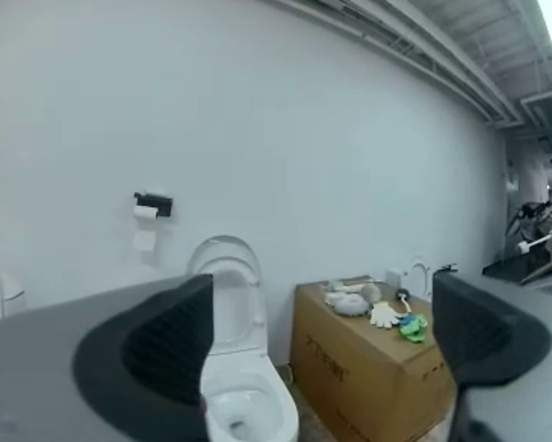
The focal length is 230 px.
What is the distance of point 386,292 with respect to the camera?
1206mm

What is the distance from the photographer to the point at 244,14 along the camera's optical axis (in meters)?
1.08

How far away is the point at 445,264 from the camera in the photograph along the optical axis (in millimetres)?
1928

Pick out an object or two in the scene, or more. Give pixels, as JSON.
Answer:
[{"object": "toilet", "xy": [244, 427]}]

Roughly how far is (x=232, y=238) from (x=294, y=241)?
1.382 ft

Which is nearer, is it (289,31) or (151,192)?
(151,192)

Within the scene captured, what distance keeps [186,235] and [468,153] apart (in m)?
2.91

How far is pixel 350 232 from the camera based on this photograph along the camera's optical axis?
4.893ft

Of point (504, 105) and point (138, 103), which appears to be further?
point (504, 105)

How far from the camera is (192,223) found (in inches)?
46.71

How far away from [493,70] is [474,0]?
1194 millimetres

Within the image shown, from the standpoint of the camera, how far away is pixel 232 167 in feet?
3.98

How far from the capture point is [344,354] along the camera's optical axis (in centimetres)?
90.8

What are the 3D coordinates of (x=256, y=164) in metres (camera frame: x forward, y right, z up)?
(1.249, -0.115, 0.311)

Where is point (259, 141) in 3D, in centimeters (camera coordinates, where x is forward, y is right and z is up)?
(123.7, -10.4, 44.1)

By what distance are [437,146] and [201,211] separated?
2.12m

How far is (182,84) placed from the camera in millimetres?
1064

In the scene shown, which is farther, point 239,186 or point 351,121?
point 351,121
